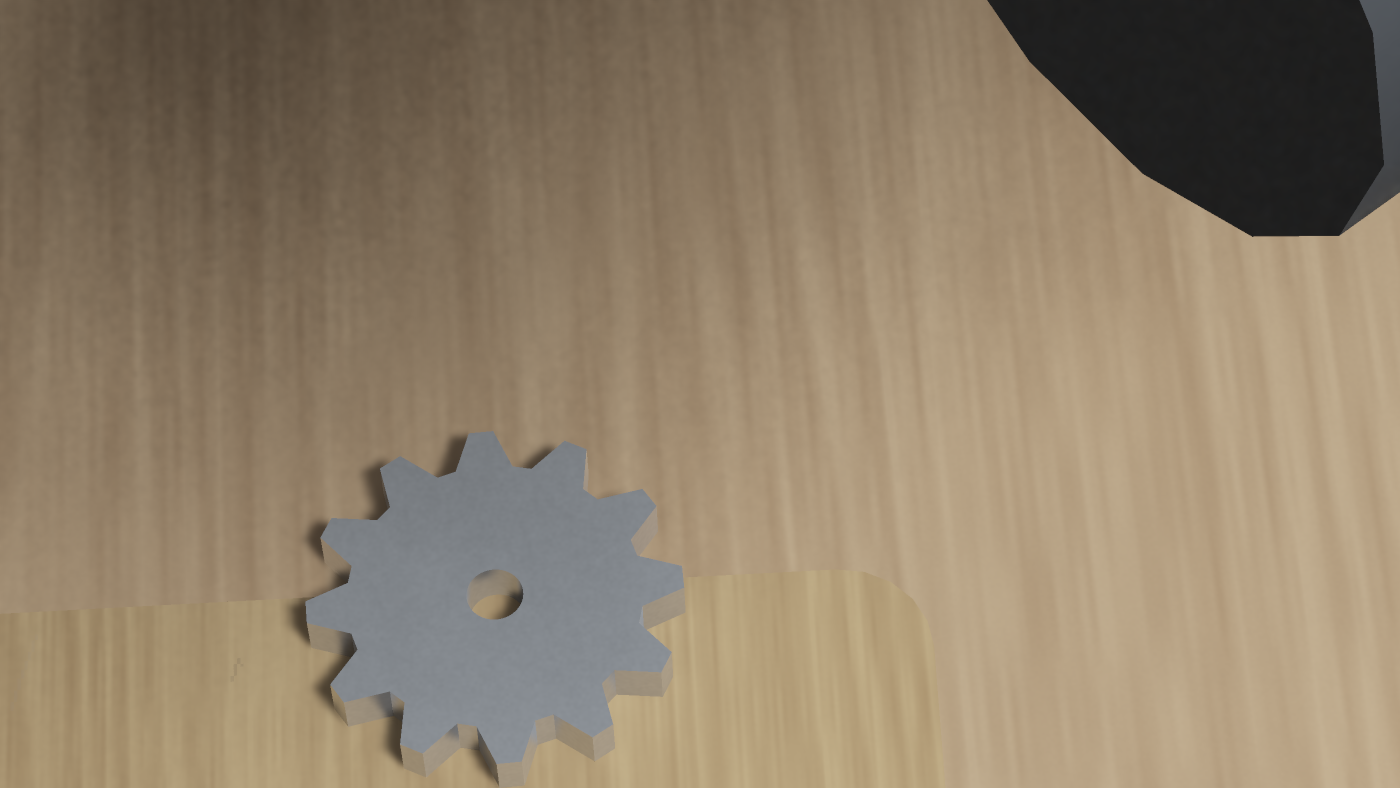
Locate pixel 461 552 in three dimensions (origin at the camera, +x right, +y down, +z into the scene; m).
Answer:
(-0.032, 0.021, 0.713)

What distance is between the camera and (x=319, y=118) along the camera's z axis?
75.8cm

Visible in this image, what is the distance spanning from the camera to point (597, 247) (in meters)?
0.746

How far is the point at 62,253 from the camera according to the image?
2.452 ft

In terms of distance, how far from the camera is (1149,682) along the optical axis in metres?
0.708

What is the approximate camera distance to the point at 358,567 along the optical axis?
71.2 centimetres

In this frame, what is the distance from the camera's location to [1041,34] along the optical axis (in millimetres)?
427

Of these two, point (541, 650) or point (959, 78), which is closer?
point (541, 650)

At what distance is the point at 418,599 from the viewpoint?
70.9cm

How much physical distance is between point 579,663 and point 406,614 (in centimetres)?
2.5

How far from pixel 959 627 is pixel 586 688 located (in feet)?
0.171

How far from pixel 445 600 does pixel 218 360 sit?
5.5 cm

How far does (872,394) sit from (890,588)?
0.031m

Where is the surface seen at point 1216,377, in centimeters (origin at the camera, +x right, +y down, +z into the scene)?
(7.2, -0.2, 73.3)

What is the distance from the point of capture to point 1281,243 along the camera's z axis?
744 mm

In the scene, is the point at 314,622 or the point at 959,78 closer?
the point at 314,622

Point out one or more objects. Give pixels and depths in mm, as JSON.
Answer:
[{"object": "gear", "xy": [513, 657], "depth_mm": 704}]
